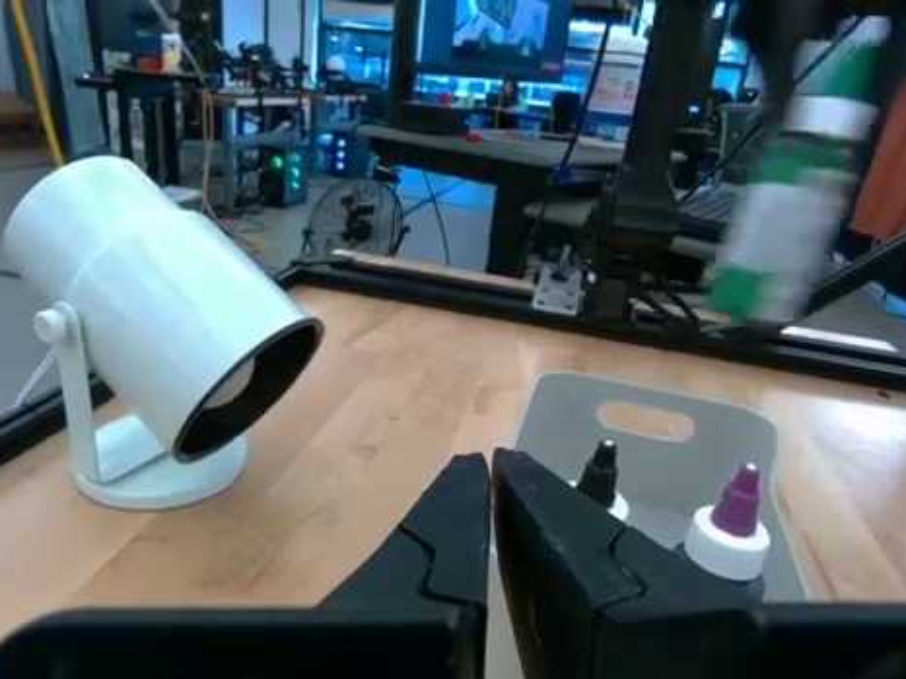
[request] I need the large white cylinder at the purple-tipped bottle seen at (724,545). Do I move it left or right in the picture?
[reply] Right
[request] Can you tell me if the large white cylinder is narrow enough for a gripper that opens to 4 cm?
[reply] No
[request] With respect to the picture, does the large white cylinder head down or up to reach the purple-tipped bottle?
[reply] Down
